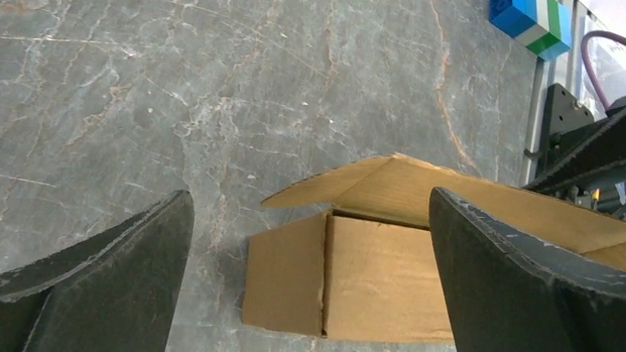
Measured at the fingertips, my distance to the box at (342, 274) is 0.05 m.
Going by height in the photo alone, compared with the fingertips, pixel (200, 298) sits lower.
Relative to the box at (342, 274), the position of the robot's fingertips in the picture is higher.
